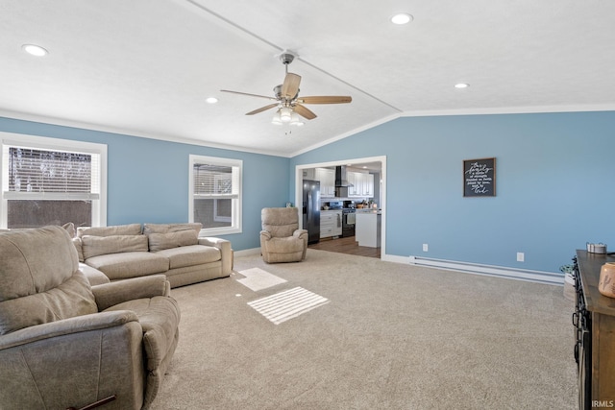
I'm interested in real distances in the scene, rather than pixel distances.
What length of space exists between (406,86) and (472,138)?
1.65m

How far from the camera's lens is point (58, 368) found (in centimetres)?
140

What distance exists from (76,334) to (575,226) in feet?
17.7

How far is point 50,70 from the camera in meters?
2.89

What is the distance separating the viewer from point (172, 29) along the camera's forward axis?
2482 mm

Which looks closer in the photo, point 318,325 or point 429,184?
point 318,325

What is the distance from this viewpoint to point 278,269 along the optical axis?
5105 mm

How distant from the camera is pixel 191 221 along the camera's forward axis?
18.1 feet

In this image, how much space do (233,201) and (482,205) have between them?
15.1ft

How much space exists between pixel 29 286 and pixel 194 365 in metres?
1.14

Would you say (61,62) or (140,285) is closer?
(140,285)

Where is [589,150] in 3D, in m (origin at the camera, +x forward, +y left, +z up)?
(3.97, -3.72, 0.72)

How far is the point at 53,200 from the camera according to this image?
412 centimetres

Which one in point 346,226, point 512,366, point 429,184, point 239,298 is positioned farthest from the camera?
point 346,226

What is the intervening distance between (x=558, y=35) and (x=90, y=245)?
5.37 metres

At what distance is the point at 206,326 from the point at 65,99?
3.09 metres

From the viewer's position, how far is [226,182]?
6242mm

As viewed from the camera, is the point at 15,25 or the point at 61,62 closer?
the point at 15,25

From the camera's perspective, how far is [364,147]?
5.96m

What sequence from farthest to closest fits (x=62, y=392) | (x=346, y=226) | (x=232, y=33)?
(x=346, y=226) > (x=232, y=33) > (x=62, y=392)

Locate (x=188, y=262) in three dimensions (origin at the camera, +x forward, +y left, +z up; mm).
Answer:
(4152, 1637, -795)

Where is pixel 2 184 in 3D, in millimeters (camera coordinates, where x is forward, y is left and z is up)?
(3730, 3780, 250)

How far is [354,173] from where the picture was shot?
32.1 feet
